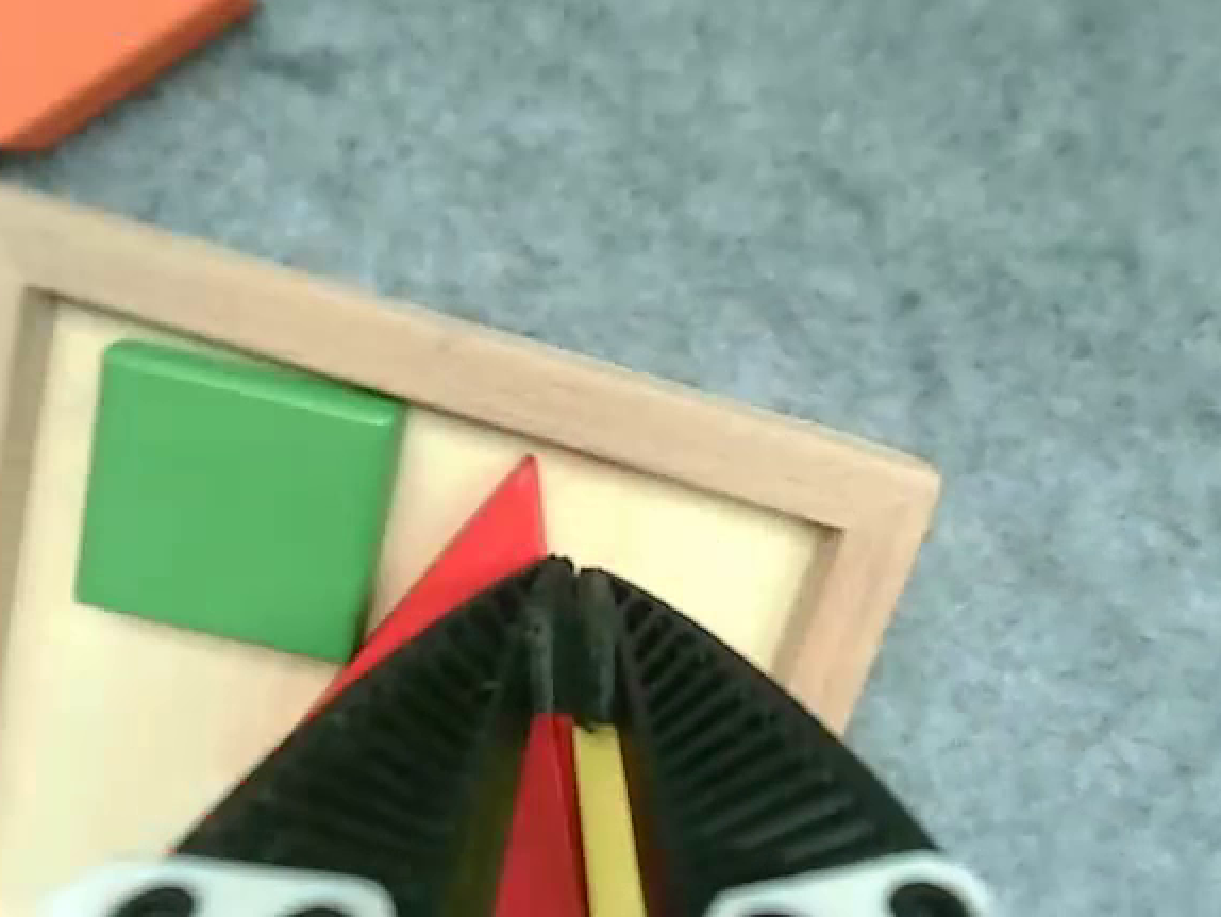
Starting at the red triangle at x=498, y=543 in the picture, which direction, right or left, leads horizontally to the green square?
Left
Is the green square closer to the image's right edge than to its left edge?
No
